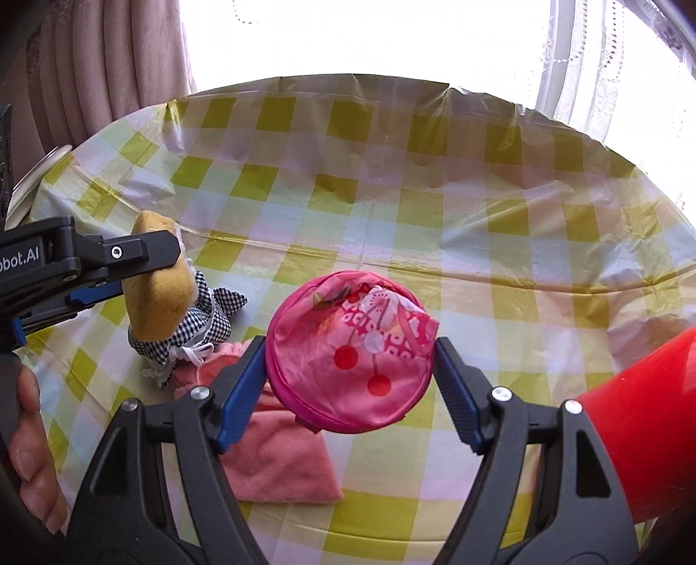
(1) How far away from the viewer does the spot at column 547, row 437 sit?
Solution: 52 millimetres
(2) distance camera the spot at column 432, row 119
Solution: 303 millimetres
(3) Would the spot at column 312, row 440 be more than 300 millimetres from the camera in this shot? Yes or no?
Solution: no
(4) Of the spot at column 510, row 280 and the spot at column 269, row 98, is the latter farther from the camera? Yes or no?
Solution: yes
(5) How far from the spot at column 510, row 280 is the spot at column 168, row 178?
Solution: 477 millimetres
